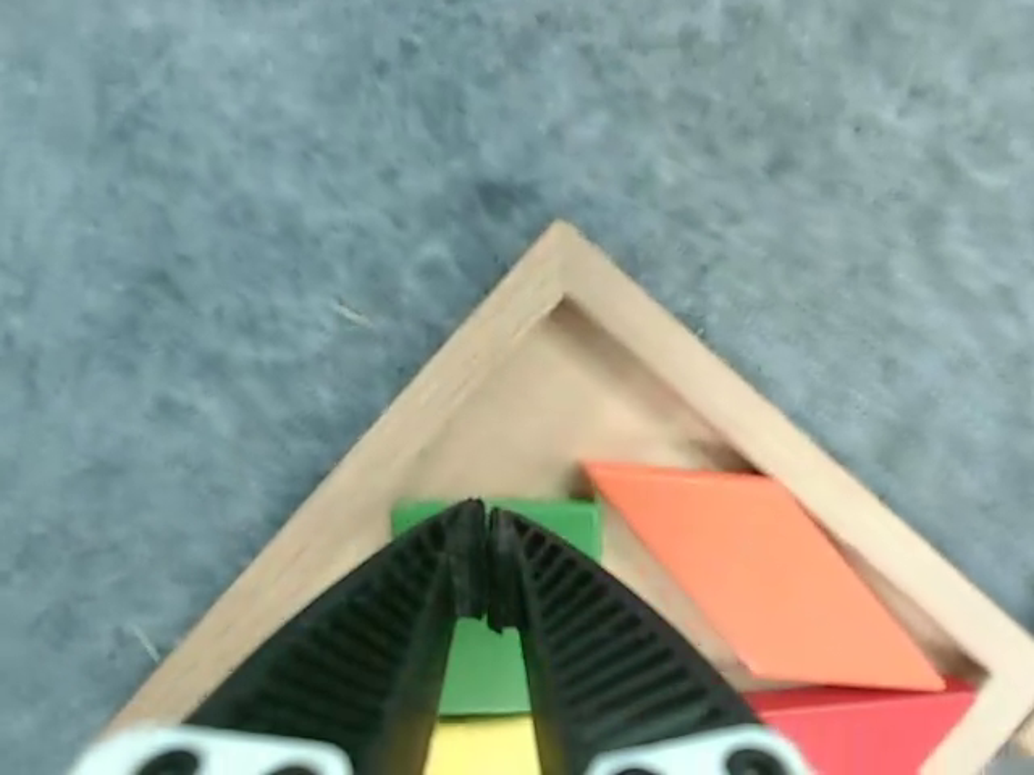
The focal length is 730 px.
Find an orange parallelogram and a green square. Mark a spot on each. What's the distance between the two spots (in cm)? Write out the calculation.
Orange parallelogram: pixel (763, 572), depth ≈ 12.6 cm
Green square: pixel (487, 685), depth ≈ 12.0 cm
Difference across the image ≈ 5.0 cm
Depth difference = 12.6 - 12.0 = 0.6 cm
Straight-line distance = √(difference across the image² + depth difference²) = √(5.0² + 0.6²) = 5.0 cm
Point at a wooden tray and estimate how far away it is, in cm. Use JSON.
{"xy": [569, 370], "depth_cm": 13.2}
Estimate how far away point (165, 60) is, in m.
0.130
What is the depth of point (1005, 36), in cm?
14.0
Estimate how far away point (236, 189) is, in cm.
13.0
